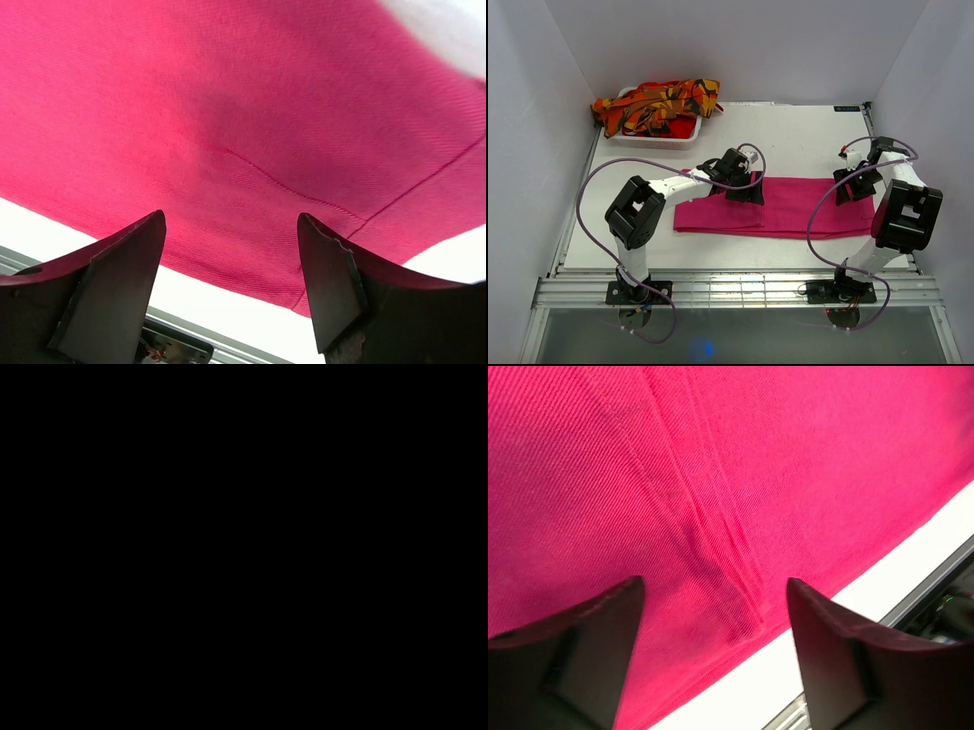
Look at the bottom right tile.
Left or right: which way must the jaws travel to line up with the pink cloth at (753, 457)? right
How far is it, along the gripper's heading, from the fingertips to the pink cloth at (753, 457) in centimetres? 7.1
